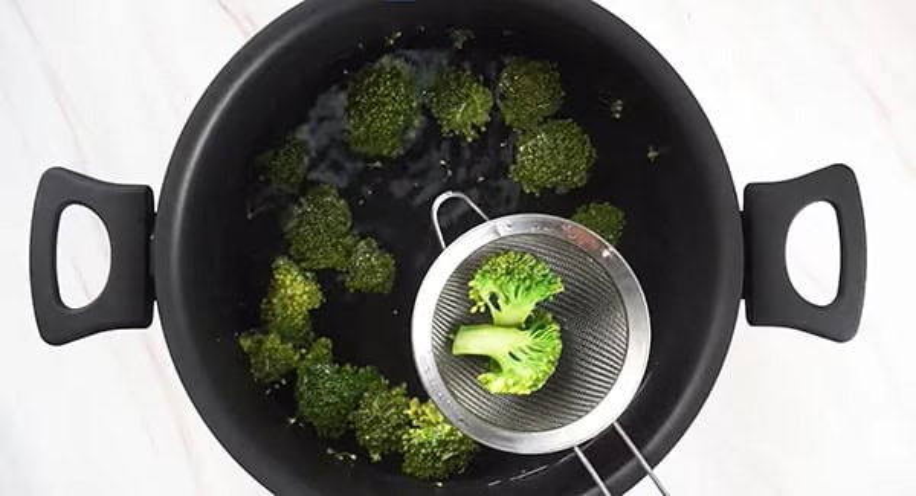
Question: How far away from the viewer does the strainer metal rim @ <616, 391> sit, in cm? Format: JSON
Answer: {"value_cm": 80.5}

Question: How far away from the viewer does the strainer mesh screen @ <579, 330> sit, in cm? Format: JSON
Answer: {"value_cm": 82.5}

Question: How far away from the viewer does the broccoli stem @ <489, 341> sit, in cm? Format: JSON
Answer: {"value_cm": 79.5}

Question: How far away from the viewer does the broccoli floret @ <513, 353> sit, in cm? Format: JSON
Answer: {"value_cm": 79.6}

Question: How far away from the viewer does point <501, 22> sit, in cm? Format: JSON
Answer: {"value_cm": 83.8}

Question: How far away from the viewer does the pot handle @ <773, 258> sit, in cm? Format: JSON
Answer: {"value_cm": 78.2}

